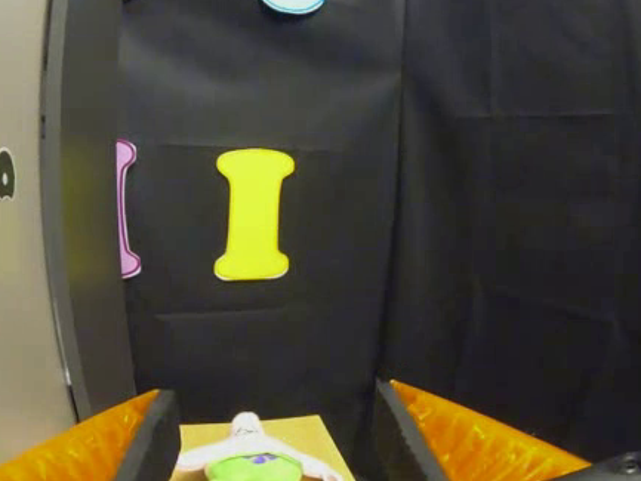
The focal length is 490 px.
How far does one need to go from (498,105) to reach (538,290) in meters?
0.31

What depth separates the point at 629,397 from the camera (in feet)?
1.63

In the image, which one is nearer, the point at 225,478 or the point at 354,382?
the point at 225,478

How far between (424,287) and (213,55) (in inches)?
22.14

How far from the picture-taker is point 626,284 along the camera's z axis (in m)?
0.51

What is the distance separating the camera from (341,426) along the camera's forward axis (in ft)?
3.06

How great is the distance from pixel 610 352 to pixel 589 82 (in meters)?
0.39

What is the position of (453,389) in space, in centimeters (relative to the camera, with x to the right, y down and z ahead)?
(23.5, 29.8, 77.8)

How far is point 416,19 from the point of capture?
0.76 m

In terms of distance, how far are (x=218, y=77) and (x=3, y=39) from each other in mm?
521

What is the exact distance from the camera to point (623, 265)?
51.1 cm

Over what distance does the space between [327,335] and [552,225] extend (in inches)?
17.94

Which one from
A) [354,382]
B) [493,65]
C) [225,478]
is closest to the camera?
[225,478]

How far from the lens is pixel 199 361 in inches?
32.06

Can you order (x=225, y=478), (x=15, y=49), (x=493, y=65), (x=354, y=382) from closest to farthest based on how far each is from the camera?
(x=15, y=49)
(x=225, y=478)
(x=493, y=65)
(x=354, y=382)

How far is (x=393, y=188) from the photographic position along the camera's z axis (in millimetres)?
823

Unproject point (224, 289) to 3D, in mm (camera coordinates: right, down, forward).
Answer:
(-160, 96, 795)

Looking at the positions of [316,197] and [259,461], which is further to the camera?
[316,197]

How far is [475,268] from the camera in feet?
2.40

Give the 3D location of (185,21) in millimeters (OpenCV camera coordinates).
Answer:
(-209, -391, 661)

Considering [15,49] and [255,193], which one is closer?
[15,49]

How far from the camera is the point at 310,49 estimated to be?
0.73 metres

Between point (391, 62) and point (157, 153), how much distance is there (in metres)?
0.43
